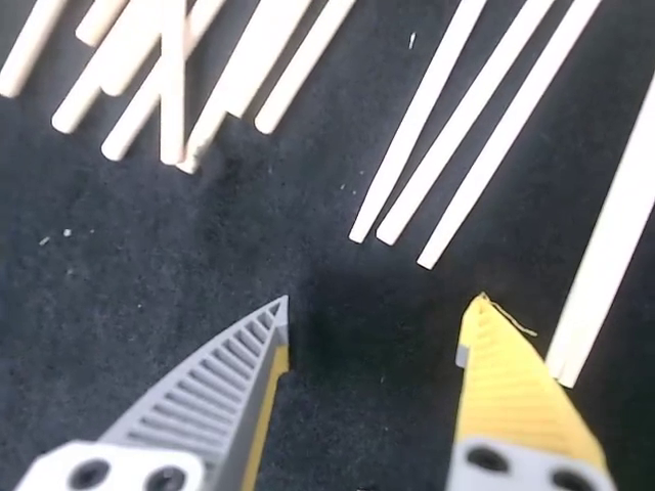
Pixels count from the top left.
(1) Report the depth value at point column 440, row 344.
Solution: Approximately 13.5 centimetres.
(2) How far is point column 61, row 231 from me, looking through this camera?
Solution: Approximately 13.7 centimetres.
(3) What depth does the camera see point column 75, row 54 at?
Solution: Approximately 13.2 centimetres.
